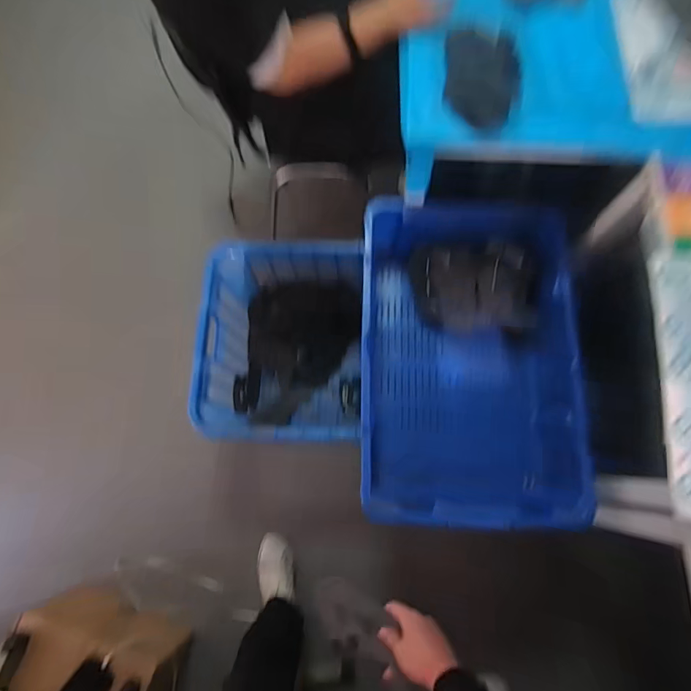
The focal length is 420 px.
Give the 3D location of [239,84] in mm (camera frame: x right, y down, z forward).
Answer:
(-238, -589, 958)

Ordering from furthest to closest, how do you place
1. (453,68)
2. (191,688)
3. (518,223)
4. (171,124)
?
(171,124) > (191,688) > (518,223) > (453,68)

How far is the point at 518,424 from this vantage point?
101.0cm

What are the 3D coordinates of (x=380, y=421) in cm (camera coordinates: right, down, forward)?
(8.4, 17.9, 100.7)

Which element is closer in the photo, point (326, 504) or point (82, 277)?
point (326, 504)

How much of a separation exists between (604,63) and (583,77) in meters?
0.056

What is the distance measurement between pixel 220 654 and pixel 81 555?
0.800m

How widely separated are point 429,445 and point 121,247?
57.32 inches

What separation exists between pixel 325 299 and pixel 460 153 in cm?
62.3

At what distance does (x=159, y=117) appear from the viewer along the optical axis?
1.749m

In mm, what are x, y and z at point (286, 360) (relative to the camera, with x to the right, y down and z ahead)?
(-191, 49, 1379)

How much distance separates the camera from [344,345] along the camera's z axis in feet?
4.464

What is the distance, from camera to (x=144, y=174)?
1.717m

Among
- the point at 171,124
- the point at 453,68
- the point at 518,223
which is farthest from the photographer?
the point at 171,124

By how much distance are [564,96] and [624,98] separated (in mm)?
108

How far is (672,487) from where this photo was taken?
0.596 metres

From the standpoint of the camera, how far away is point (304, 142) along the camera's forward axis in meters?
1.115

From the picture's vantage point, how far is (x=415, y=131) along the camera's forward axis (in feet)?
2.558

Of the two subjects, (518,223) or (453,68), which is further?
(518,223)

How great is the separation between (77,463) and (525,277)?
1.721m

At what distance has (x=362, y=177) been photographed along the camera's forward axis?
1.165 metres

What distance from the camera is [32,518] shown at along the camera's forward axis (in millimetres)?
1532

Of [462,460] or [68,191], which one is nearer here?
[462,460]
